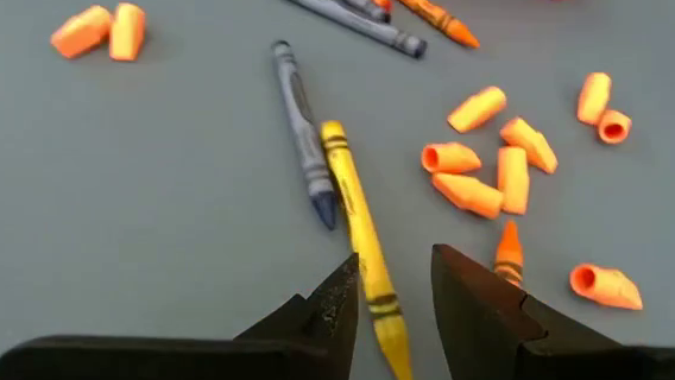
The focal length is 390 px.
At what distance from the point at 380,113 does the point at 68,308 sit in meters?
0.12

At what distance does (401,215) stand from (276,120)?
61 mm

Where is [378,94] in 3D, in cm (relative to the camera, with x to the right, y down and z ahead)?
(1.8, -4.1, 16.5)

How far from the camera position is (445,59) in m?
0.18

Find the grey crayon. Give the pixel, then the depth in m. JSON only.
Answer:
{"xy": [302, 132], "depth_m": 0.141}

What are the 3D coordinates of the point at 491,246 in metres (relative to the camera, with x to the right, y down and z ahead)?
(0.052, 0.019, 0.128)

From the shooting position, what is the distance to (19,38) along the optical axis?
0.16 metres

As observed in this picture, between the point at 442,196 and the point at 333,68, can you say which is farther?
the point at 333,68

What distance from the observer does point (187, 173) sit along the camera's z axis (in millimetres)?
133

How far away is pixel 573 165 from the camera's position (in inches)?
6.04

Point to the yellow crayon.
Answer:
[365,249]

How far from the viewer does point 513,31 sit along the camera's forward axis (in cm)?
20.4

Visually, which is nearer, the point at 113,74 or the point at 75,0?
the point at 113,74

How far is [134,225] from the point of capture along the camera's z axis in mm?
121

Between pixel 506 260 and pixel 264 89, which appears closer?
pixel 506 260

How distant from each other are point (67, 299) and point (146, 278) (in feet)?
0.07

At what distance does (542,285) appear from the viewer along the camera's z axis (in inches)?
4.79

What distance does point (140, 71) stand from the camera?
0.522ft

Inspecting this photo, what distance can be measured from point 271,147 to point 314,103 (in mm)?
29
